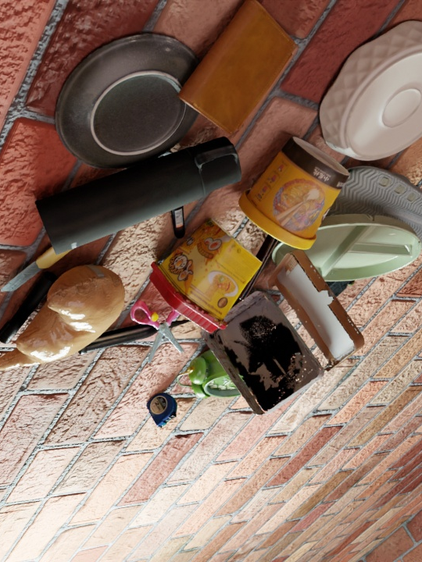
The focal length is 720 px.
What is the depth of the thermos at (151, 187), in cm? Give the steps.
Edges: (44, 228), (238, 157)
Actual size parallel to the image plane ≈ 24.5 cm
Size in the image = √((238 - 44)² + (228 - 157)²) = 207 px
Distance from the camera = focal length × actual size / size in the image = 720 × 24.5 / 207 = 85.2 cm
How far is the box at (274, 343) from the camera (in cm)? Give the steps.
Edges: (225, 370), (333, 294)
Actual size parallel to the image plane ≈ 21.2 cm
Size in the image = √((333 - 225)² + (370 - 294)²) = 132 px
Distance from the camera = focal length × actual size / size in the image = 720 × 21.2 / 132 = 115.6 cm
